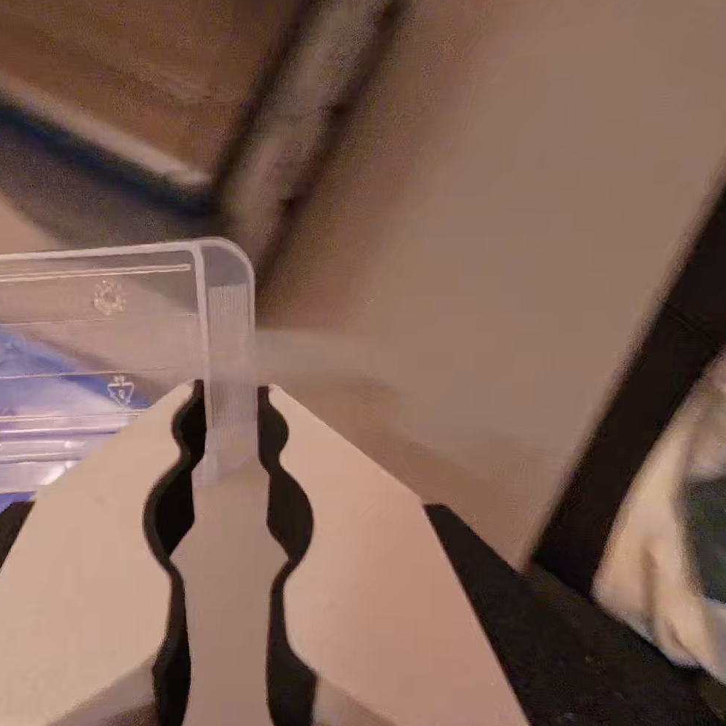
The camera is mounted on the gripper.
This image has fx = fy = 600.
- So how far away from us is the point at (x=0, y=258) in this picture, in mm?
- 132 millimetres
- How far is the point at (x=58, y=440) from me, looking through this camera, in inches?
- 5.7 inches
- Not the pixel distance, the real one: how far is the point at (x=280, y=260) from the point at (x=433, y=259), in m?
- 0.101 metres
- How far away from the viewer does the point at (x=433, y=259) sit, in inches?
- 16.9 inches
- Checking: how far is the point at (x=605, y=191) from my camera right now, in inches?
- 17.7 inches
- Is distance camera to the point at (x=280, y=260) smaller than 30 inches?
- yes
